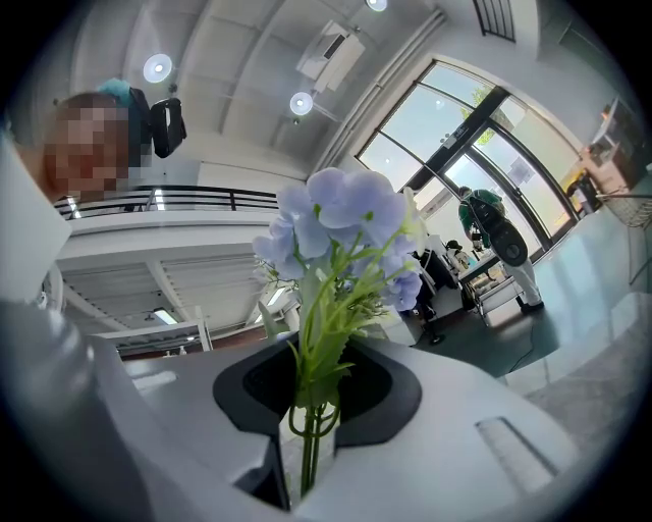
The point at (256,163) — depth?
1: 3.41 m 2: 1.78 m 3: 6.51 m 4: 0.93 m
1
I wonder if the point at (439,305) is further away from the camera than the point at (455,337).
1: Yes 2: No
1
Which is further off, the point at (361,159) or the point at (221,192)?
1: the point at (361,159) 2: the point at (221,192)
1
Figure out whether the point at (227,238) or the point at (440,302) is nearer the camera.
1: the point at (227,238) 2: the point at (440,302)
1
